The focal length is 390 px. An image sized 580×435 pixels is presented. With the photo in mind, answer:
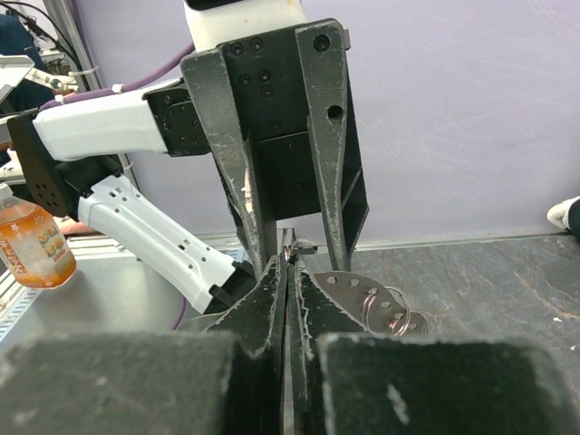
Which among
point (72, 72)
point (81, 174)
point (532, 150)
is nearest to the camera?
point (81, 174)

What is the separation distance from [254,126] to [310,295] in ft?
0.403

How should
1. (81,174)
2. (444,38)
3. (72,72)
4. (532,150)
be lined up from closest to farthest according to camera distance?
(81,174) → (444,38) → (72,72) → (532,150)

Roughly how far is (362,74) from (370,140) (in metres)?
0.114

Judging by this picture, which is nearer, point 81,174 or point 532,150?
point 81,174

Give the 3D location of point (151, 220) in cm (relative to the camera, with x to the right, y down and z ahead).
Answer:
(-16.5, 0.4, 46.9)

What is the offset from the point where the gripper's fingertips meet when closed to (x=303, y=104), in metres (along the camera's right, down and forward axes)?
(0.007, -0.074, 0.046)

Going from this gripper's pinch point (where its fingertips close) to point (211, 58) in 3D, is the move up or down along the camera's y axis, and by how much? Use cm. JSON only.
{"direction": "up", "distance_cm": 9.0}

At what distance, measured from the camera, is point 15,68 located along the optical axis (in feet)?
1.467

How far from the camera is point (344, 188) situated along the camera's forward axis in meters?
0.198

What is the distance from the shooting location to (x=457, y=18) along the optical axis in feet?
1.873

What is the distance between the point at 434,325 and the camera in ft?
1.815

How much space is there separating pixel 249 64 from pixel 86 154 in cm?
29.0

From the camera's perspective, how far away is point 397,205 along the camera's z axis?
75.8 cm

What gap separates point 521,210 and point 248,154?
0.733 m

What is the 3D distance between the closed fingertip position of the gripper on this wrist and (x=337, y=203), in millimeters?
36

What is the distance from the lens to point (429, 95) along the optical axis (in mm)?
636

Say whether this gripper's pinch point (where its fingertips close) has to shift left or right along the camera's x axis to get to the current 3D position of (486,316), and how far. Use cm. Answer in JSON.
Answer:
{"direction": "right", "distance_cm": 28.2}

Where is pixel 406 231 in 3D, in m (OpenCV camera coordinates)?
(0.236, 0.028, 0.790)

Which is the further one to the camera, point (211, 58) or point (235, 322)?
point (211, 58)

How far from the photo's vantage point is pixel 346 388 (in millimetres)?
31

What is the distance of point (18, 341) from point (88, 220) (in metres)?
0.325

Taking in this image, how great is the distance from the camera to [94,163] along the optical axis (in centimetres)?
46.2

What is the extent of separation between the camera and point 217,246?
78.3 centimetres

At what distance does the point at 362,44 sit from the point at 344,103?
48.1 cm

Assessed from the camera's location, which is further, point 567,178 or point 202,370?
point 567,178

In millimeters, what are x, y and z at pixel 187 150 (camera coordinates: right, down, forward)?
(-86, -56, 329)
